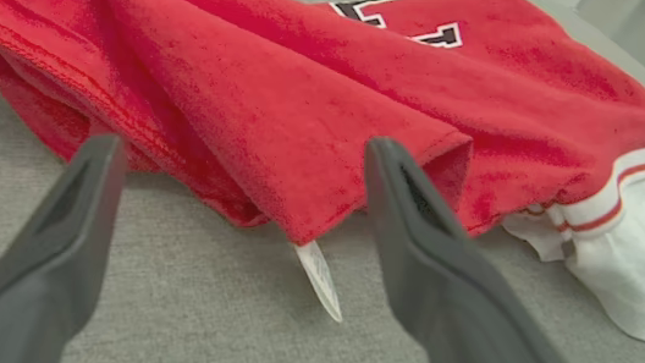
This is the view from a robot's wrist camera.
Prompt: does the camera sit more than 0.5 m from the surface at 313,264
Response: No

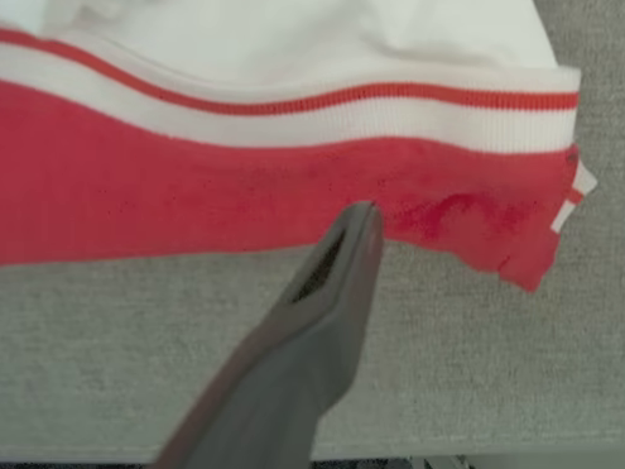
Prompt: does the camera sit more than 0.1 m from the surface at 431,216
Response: Yes

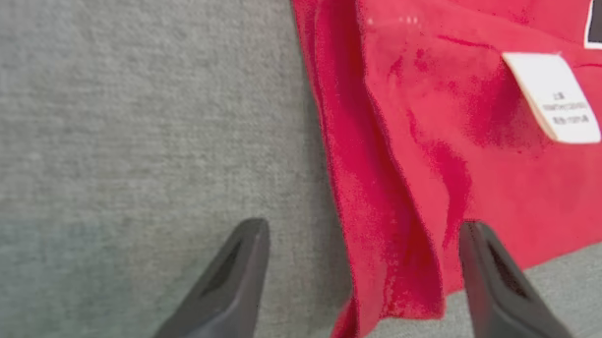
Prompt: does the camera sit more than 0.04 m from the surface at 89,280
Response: Yes

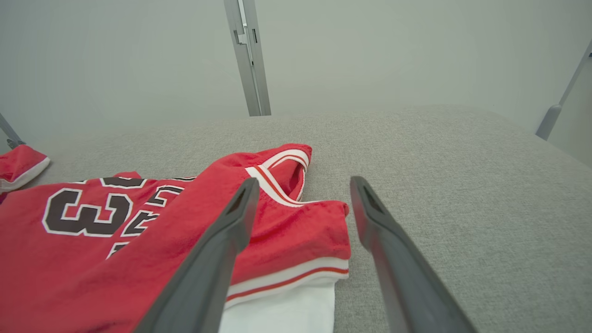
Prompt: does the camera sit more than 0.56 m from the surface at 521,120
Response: Yes

